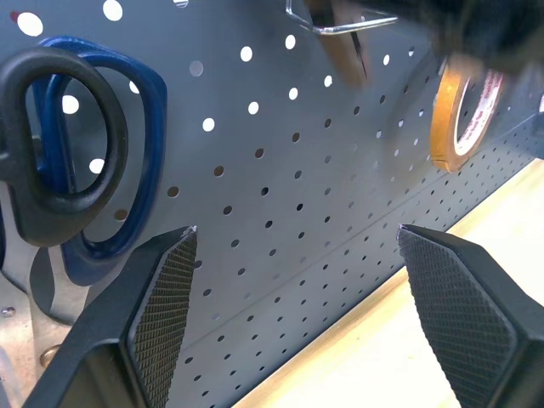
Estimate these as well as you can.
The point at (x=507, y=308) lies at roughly 0.06 meters from the camera.
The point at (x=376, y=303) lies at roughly 0.33 meters from the camera.
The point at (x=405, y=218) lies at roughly 0.31 meters from the camera.
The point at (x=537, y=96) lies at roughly 0.39 meters from the camera.
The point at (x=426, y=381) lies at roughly 0.27 meters from the camera.
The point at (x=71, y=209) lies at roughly 0.09 meters from the camera.
